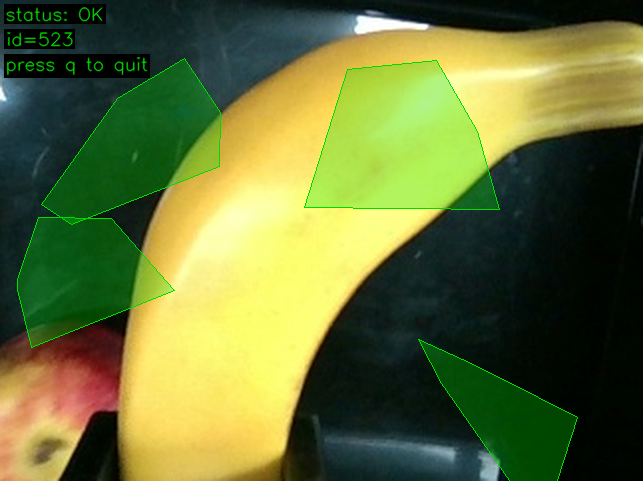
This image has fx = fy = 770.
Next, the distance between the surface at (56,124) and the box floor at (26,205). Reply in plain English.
Somewhere around 35mm.

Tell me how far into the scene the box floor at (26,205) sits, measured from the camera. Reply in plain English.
Close to 302mm.

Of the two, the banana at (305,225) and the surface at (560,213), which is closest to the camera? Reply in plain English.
the banana at (305,225)

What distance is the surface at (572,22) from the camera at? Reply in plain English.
Close to 314mm.

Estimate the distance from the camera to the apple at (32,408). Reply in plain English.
That's 252mm.

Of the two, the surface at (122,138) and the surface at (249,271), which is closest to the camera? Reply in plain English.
The surface at (249,271).

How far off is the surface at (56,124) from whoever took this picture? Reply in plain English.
It's roughly 297mm from the lens.

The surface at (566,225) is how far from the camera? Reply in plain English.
Close to 336mm.

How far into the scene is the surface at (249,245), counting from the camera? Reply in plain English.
That's 122mm.

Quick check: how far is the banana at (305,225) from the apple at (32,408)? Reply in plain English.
It's about 169mm.

